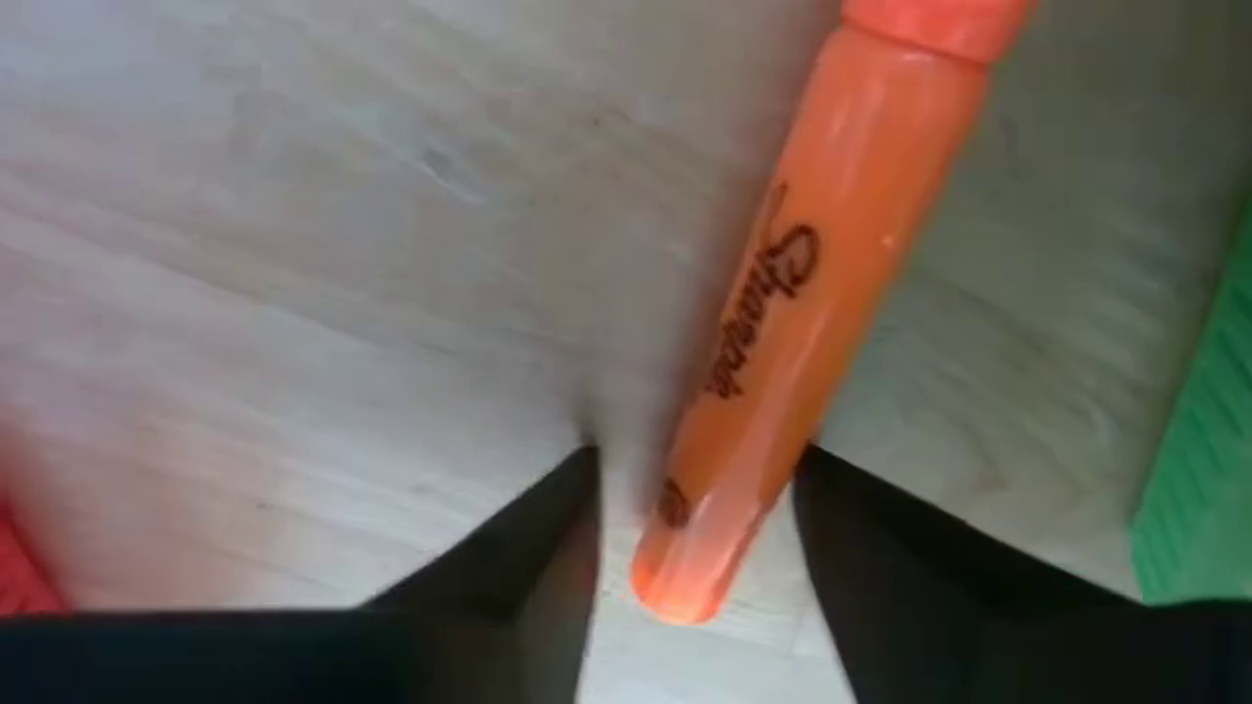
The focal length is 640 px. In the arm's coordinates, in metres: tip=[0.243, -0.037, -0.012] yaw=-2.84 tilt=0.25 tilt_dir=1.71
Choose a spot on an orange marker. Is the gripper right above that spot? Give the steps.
Orange marker: pixel (785, 335)
Spot straight below the gripper: (689, 469)
Error right in the image ≈ 0.009 m
Error up in the image ≈ 0.037 m
Image right, in the arm's axes = (cos(yaw), sin(yaw)) = (cos(-2.84), sin(-2.84)) = (-0.955, -0.297)
Image up, in the arm's axes = (-sin(yaw), cos(yaw)) = (0.297, -0.955)
Move = error right * image right + error up * image up = 0.009 * (-0.955, -0.297) + 0.037 * (0.297, -0.955) = (0.002, -0.038) m
New position = tip + move = (0.243, -0.037) + (0.002, -0.038) = (0.245, -0.075) m
Length of the move = sqrt(0.002^2 + (-0.038)^2) = 0.038 m
Lined up (within 0.02 m)? 0.038 >= 0.02, so no
